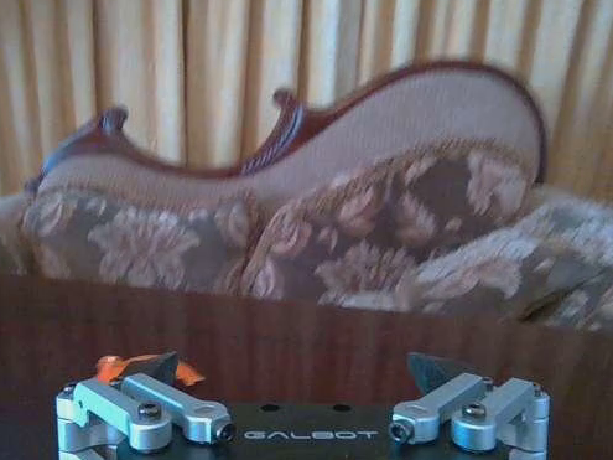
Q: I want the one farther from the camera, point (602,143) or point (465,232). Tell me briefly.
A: Looks like point (602,143).
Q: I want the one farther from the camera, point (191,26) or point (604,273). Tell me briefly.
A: Looks like point (191,26).
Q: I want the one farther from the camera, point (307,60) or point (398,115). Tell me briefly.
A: Looks like point (307,60).
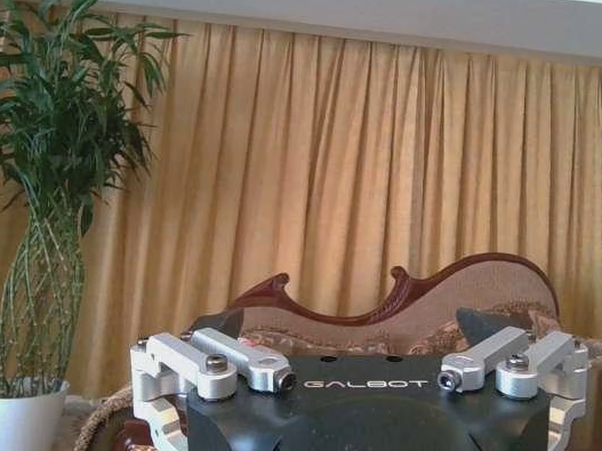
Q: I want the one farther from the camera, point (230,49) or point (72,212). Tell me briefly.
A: Looks like point (230,49).
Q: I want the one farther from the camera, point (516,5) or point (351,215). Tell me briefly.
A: Looks like point (351,215).
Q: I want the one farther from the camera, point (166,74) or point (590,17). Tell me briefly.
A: Looks like point (166,74).
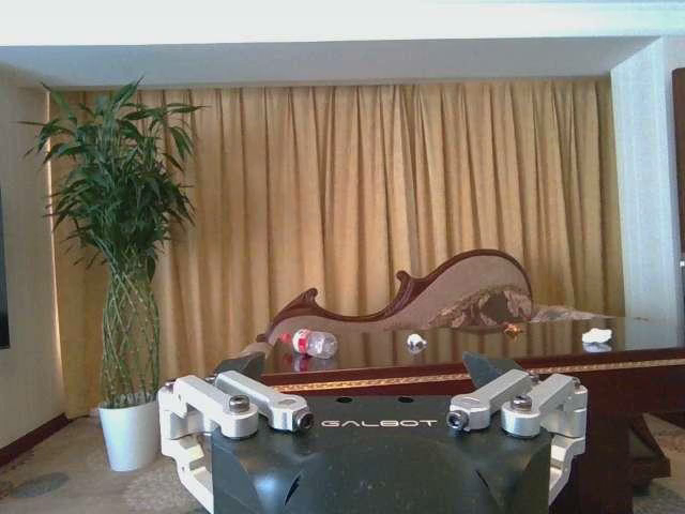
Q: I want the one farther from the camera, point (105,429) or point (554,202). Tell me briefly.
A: Looks like point (554,202).
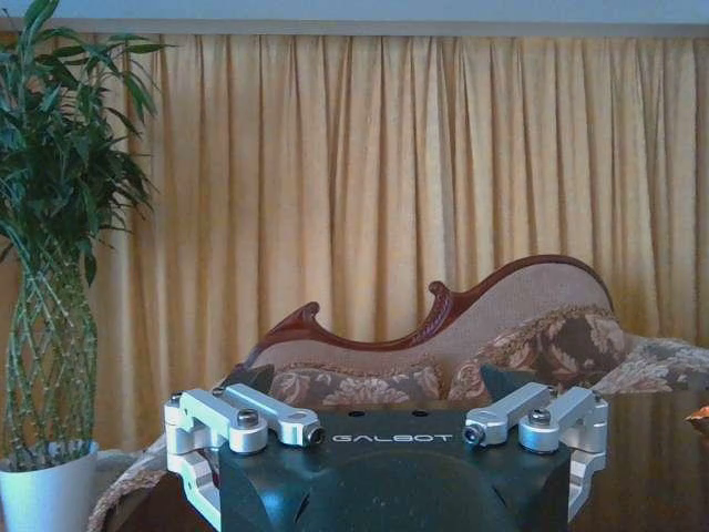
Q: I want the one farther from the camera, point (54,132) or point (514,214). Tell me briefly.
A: Looks like point (514,214).
